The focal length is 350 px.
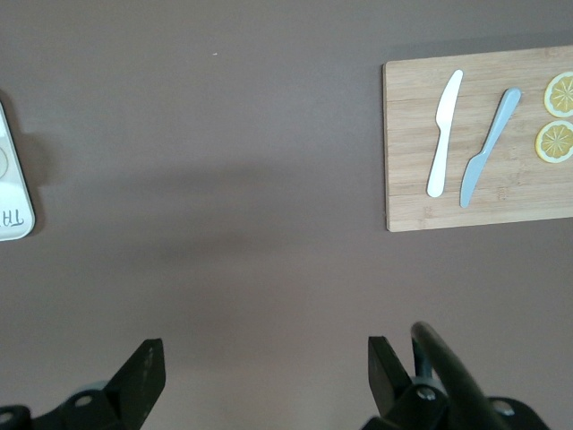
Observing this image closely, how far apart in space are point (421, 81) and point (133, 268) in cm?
50.0

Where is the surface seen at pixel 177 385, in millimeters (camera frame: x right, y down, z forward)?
(-187, 286, 580)

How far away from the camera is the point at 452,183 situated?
50.2 centimetres

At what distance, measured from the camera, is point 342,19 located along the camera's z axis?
463mm

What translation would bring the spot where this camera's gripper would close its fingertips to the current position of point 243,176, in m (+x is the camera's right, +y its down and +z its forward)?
(-0.056, -0.119, 0.343)

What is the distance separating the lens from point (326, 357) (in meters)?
0.572

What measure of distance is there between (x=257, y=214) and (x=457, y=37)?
372 millimetres

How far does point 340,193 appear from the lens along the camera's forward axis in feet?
1.684

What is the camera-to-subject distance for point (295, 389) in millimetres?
585

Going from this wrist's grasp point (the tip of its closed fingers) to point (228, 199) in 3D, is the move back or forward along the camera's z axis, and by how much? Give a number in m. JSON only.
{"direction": "forward", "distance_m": 0.350}

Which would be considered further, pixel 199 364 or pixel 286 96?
pixel 199 364

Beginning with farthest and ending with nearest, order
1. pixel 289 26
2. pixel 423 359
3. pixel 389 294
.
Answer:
pixel 389 294 → pixel 289 26 → pixel 423 359

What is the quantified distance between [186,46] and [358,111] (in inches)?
9.95

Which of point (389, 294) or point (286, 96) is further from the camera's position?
point (389, 294)

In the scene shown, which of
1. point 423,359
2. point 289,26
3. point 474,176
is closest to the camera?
point 423,359

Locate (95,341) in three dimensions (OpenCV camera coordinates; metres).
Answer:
(-0.316, 0.205, 0.561)

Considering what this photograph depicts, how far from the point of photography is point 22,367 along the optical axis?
1.871 ft

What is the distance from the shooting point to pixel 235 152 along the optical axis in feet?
1.637

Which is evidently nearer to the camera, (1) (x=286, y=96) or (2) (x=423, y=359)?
(2) (x=423, y=359)

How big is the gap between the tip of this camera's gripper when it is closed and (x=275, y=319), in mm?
406

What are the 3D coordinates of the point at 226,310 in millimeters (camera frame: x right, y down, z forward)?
(-98, 150, 552)

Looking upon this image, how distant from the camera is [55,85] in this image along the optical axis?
47.6 cm

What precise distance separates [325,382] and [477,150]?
0.438 metres

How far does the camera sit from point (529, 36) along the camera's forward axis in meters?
0.469

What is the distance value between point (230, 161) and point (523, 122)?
1.371 ft

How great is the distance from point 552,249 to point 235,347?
1.725 ft

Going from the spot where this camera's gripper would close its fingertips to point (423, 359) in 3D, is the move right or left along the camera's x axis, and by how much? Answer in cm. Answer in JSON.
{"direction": "right", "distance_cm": 5.3}
